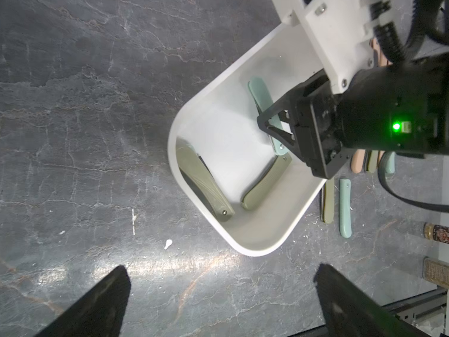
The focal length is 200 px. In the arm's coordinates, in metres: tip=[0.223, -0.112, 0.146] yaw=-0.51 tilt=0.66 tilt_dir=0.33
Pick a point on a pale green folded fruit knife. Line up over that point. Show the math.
Pale green folded fruit knife: at (260, 93)
Where the gripper would land: (163, 211)
Offset right in the image: about 0.110 m
Offset up in the image: about 0.127 m
Image right, in the arm's axes = (cos(yaw), sin(yaw)) = (cos(-0.51), sin(-0.51)) = (0.873, -0.488)
Image up, in the arm's axes = (-sin(yaw), cos(yaw)) = (0.488, 0.873)
Move = offset right * image right + offset up * image up = 0.110 * (0.873, -0.488) + 0.127 * (0.488, 0.873) = (0.158, 0.057) m
Goal = tip + move = (0.223, -0.112) + (0.158, 0.057) = (0.381, -0.055) m
Distance to move = sqrt(0.158^2 + 0.057^2) = 0.168 m
Already lined up (within 0.02 m)? 0.168 >= 0.02, so no
